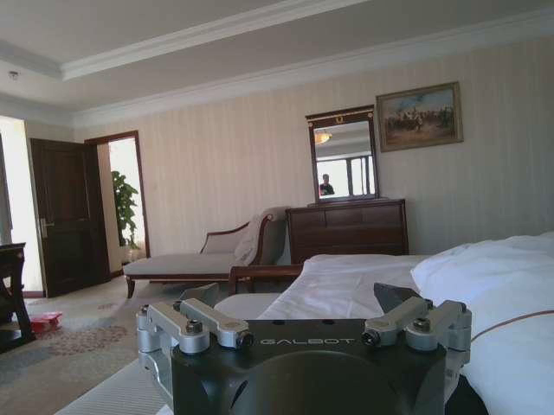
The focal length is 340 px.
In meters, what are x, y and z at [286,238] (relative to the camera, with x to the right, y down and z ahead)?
(0.109, 0.308, 3.977)

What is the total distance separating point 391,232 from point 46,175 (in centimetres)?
411.9

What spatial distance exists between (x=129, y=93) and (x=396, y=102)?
3.204 meters

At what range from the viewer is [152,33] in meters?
3.111

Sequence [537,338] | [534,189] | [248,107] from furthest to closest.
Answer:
[248,107] > [534,189] > [537,338]

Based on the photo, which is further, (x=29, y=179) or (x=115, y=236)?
(x=115, y=236)

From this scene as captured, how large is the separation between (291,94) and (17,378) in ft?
11.469

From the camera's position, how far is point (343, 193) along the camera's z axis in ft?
12.404

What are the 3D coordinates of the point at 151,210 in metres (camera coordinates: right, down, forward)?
(-1.699, -0.016, 4.577)

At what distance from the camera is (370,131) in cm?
364.7

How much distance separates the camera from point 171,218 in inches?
176.80

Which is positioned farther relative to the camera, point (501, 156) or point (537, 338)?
point (501, 156)

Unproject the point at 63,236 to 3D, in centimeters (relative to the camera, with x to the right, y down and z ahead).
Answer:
(-275.5, 31.9, 437.0)

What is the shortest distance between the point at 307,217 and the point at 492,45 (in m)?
2.461

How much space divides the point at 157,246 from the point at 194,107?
6.230 ft

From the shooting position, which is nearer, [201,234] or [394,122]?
[394,122]

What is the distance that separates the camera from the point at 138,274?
383.0 centimetres

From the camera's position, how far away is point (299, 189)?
3966mm

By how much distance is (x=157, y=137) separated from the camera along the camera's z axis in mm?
4488

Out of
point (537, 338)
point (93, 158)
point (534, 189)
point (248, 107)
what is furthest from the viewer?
point (93, 158)

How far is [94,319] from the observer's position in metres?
3.203

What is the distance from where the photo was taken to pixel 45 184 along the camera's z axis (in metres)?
4.195

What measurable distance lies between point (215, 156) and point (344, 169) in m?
1.596
